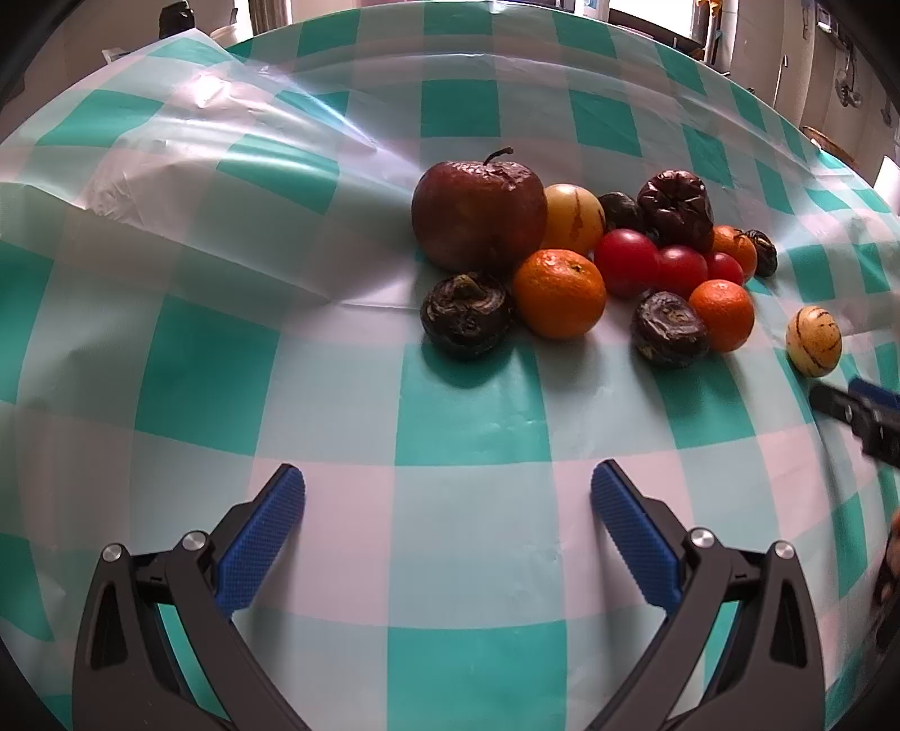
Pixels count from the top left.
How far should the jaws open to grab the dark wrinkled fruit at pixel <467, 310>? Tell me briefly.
3.7 cm, roughly.
